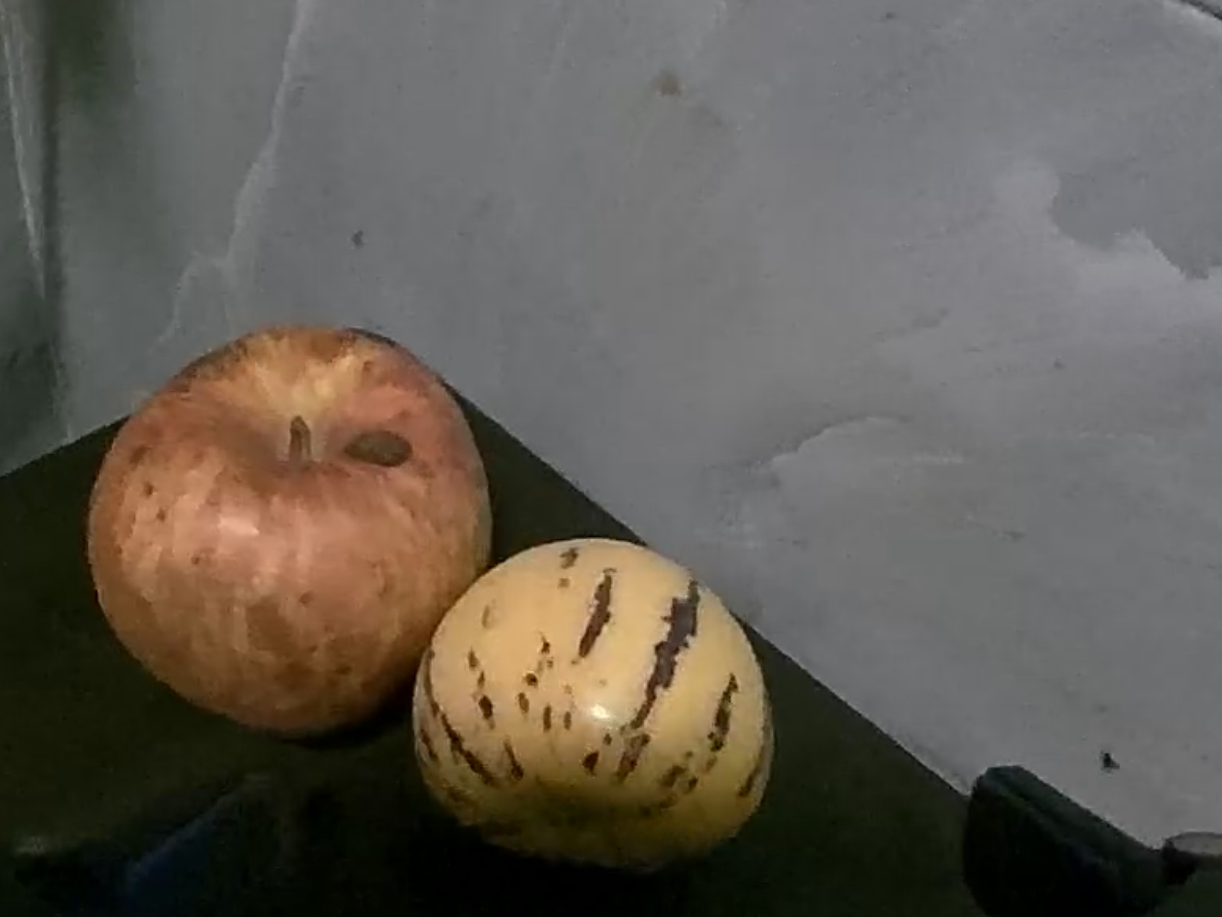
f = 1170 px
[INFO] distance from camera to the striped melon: 155 mm
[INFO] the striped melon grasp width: 52 mm
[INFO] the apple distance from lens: 162 mm
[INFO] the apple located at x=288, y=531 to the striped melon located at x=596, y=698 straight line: 50 mm
